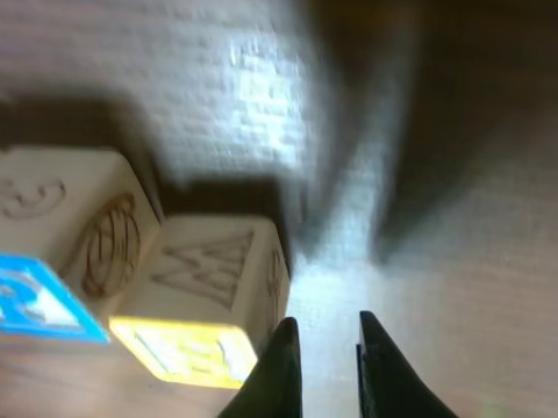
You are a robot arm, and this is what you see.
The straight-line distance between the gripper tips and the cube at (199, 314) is 34 mm.
